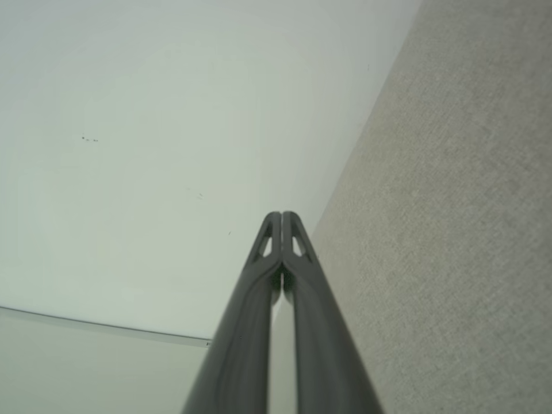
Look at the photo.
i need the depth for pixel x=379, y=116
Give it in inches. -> 13.1 inches
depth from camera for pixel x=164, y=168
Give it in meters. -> 0.657 meters
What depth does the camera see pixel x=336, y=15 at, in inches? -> 18.2 inches
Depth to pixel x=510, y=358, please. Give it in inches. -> 5.3 inches
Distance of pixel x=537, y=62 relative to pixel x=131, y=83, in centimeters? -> 61.0 centimeters
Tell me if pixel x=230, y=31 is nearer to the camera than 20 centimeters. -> No
